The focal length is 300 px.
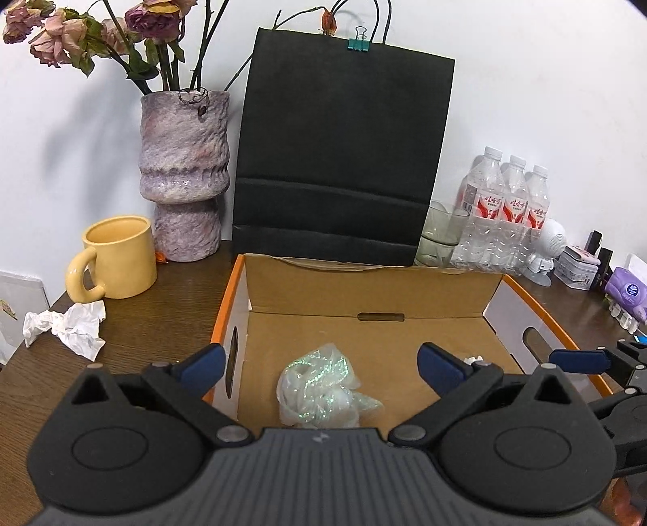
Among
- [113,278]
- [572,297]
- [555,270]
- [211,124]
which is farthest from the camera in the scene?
[555,270]

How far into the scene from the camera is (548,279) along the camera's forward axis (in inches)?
20.68

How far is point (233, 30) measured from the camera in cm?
34.2

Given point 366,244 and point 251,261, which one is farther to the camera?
point 366,244

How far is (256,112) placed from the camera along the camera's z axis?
324 mm

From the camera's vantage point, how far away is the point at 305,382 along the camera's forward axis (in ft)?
0.643

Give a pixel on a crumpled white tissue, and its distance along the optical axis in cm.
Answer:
(67, 328), 22.8 cm

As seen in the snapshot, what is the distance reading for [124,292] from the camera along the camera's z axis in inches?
12.29

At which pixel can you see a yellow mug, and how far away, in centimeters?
(115,261), 28.9 centimeters

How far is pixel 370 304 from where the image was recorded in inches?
13.59

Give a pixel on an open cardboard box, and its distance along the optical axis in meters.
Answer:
(372, 291), 0.336 meters

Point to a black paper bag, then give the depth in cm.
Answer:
(339,153), 35.5 cm

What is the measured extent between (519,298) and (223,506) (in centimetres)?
38.0

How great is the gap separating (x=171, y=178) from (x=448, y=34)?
0.489 meters

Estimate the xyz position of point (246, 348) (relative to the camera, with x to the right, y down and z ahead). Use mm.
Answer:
(-74, 76, 284)

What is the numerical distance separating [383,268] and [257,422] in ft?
0.660

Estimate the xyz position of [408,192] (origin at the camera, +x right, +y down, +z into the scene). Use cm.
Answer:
(11.2, -10.2, 37.4)

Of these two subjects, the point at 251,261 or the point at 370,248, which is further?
the point at 370,248

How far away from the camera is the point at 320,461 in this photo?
50 mm

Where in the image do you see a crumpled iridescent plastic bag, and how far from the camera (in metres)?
(319, 392), 0.190 metres

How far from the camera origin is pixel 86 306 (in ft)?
0.854

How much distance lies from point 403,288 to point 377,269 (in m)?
0.043
